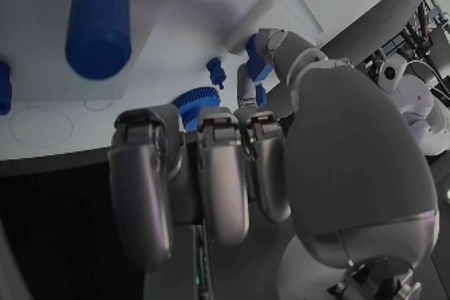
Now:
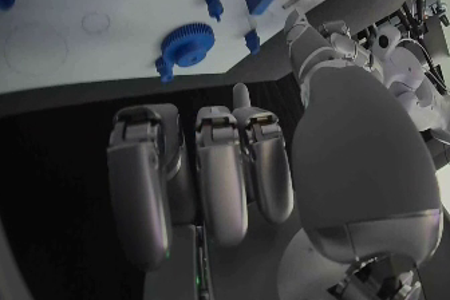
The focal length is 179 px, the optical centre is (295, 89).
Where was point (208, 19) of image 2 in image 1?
[211, 84]
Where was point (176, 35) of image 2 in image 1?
[180, 102]
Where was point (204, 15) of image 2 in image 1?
[207, 82]
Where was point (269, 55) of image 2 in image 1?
[274, 102]
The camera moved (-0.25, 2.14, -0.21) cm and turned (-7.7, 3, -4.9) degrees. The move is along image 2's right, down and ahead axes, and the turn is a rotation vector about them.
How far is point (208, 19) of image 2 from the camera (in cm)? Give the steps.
Match in image 1: (211, 84)
Lens distortion: too large to triangulate
Estimated depth ≈ 16.5 cm
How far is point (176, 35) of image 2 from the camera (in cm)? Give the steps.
Match in image 1: (180, 102)
Lens distortion: too large to triangulate
Estimated depth ≈ 14.6 cm
